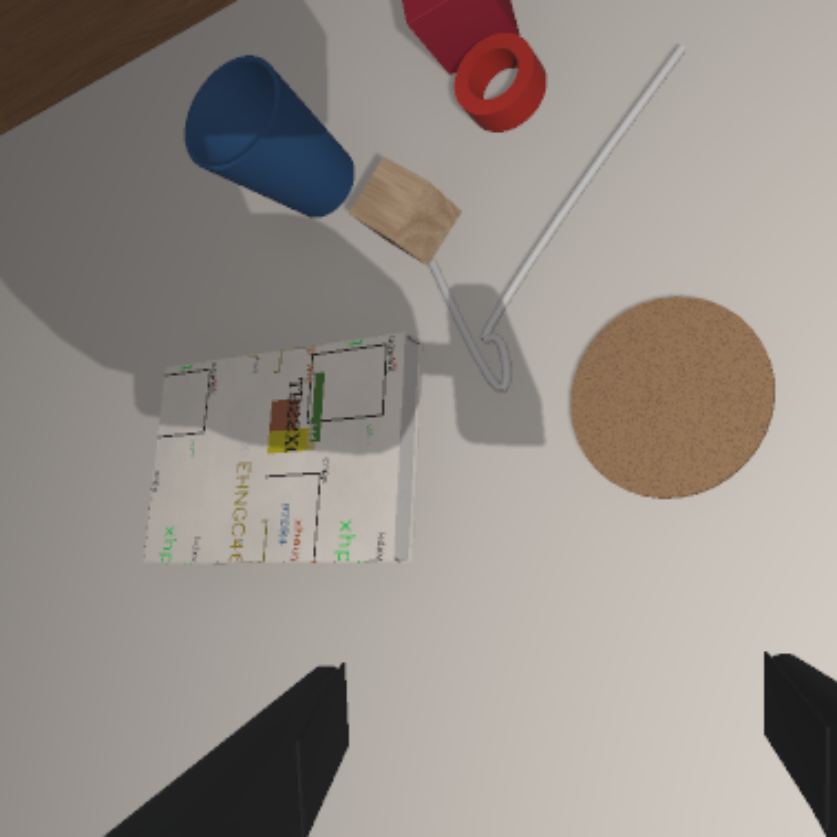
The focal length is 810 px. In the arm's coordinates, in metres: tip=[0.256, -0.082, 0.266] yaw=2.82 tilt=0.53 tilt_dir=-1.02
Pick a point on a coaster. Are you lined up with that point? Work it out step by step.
Coaster: at (672, 398)
Going straight down, the gripper lands at: (746, 655)
Error right in the picture ≈ -0.025 m
Error up in the picture ≈ 0.122 m
Picture right, in the arm's axes = (cos(yaw), sin(yaw)) = (cos(2.82), sin(2.82)) = (-0.949, 0.316)
Picture up, in the arm's axes = (-sin(yaw), cos(yaw)) = (-0.316, -0.949)
Move = error right * picture right + error up * picture up = -0.025 * (-0.949, 0.316) + 0.122 * (-0.316, -0.949) = (-0.015, -0.124) m
Target = tip + move = (0.256, -0.082) + (-0.015, -0.124) = (0.241, -0.206) m
Length of the move = sqrt((-0.015)^2 + (-0.124)^2) = 0.125 m
Lined up (within 0.02 m)? 0.125 >= 0.02, so no
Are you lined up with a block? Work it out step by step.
Block: at (405, 210)
Going straight down, the gripper lands at: (746, 655)
Error right in the picture ≈ -0.158 m
Error up in the picture ≈ 0.240 m
Picture right, in the arm's axes = (cos(yaw), sin(yaw)) = (cos(2.82), sin(2.82)) = (-0.949, 0.316)
Picture up, in the arm's axes = (-sin(yaw), cos(yaw)) = (-0.316, -0.949)
Move = error right * picture right + error up * picture up = -0.158 * (-0.949, 0.316) + 0.240 * (-0.316, -0.949) = (0.074, -0.278) m
Target = tip + move = (0.256, -0.082) + (0.074, -0.278) = (0.330, -0.360) m
Length of the move = sqrt(0.074^2 + (-0.278)^2) = 0.288 m
Lined up (within 0.02 m)? 0.288 >= 0.02, so no
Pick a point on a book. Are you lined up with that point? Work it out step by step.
Book: at (290, 456)
Going straight down, the gripper lands at: (746, 655)
Error right in the picture ≈ -0.248 m
Error up in the picture ≈ 0.115 m
Picture right, in the arm's axes = (cos(yaw), sin(yaw)) = (cos(2.82), sin(2.82)) = (-0.949, 0.316)
Picture up, in the arm's axes = (-sin(yaw), cos(yaw)) = (-0.316, -0.949)
Move = error right * picture right + error up * picture up = -0.248 * (-0.949, 0.316) + 0.115 * (-0.316, -0.949) = (0.199, -0.188) m
Target = tip + move = (0.256, -0.082) + (0.199, -0.188) = (0.455, -0.270) m
Length of the move = sqrt(0.199^2 + (-0.188)^2) = 0.274 m
Lined up (within 0.02 m)? 0.274 >= 0.02, so no
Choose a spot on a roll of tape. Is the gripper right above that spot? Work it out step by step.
Roll of tape: at (486, 67)
Going straight down, the gripper lands at: (746, 655)
Error right in the picture ≈ -0.120 m
Error up in the picture ≈ 0.338 m
Picture right, in the arm's axes = (cos(yaw), sin(yaw)) = (cos(2.82), sin(2.82)) = (-0.949, 0.316)
Picture up, in the arm's axes = (-sin(yaw), cos(yaw)) = (-0.316, -0.949)
Move = error right * picture right + error up * picture up = -0.120 * (-0.949, 0.316) + 0.338 * (-0.316, -0.949) = (0.007, -0.359) m
Target = tip + move = (0.256, -0.082) + (0.007, -0.359) = (0.263, -0.441) m
Length of the move = sqrt(0.007^2 + (-0.359)^2) = 0.359 m
Lined up (within 0.02 m)? 0.359 >= 0.02, so no
